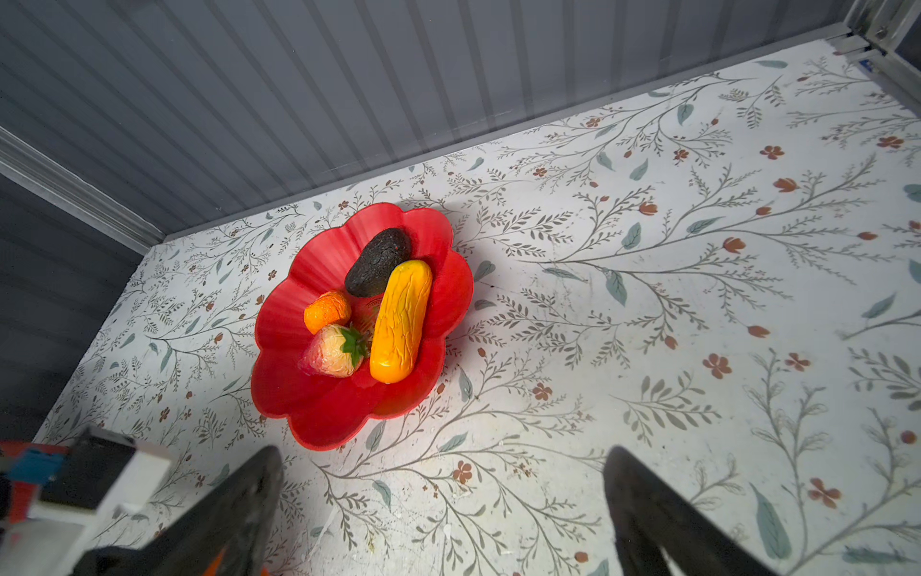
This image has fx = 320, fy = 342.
Toward the strawberry at pixel (x=329, y=356), the dark avocado at pixel (x=379, y=262) needs a camera-frame move of 39 millimeters left, 87 millimeters down and 44 millimeters back.
To avoid the yellow-orange oblong fruit at pixel (x=401, y=322), the gripper should sidestep right.
